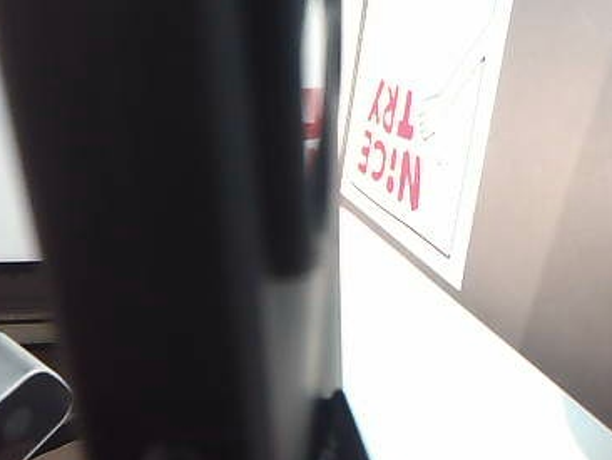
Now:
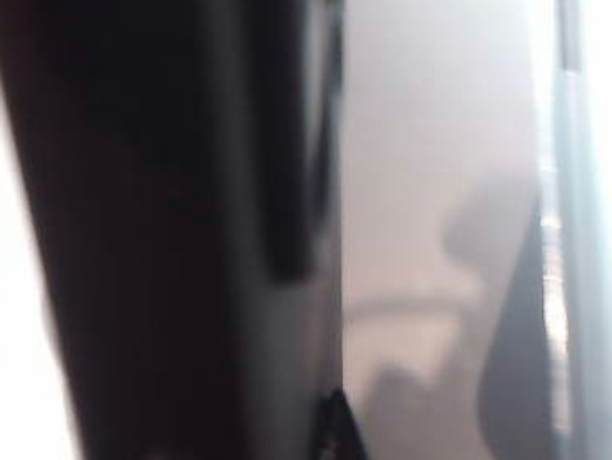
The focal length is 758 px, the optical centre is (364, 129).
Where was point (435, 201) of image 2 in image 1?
out of view
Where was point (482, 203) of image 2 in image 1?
out of view
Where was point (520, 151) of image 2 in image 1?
out of view
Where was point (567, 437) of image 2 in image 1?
out of view
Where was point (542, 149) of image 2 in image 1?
out of view
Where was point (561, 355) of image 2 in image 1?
out of view
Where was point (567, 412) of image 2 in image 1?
out of view
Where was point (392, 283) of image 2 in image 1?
out of view
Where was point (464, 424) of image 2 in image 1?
out of view
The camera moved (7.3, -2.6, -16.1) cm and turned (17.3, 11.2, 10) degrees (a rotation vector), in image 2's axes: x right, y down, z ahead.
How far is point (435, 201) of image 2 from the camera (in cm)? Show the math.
Same point in image 1: out of view, so can't triangulate
Estimated depth ≈ 22.7 cm
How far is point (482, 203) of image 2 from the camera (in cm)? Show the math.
Same point in image 1: out of view, so can't triangulate
Estimated depth ≈ 21.0 cm
